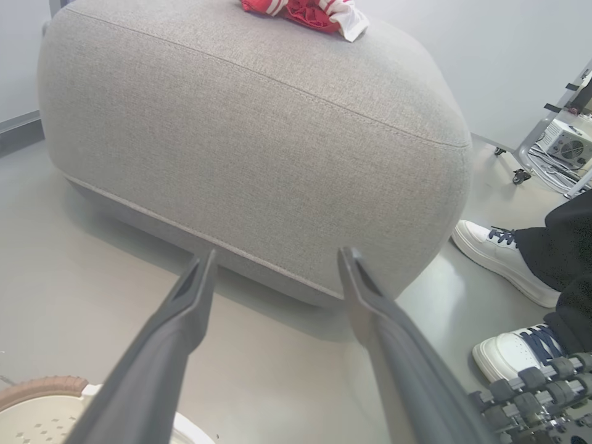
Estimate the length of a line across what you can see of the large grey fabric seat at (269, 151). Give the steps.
Actual size ≈ 50.4 cm
Edge pixels: (42, 121), (467, 177)
Size in pixels = sqrt((467 - 42)^2 + (177 - 121)^2) = 429 px
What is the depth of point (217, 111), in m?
0.296
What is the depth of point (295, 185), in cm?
30.6
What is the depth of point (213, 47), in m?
0.295
